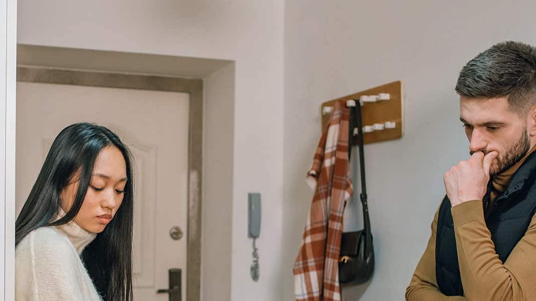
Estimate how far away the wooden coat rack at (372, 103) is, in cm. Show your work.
Edge pixels: (320, 112), (403, 112)
True span ≈ 27.5 cm
Apparent span = 403 − 320 = 83 px
Focal length ≈ 750 px
Distance from the camera = focal length × true span / apparent span = 750 × 27.5 / 83 = 248.5 cm
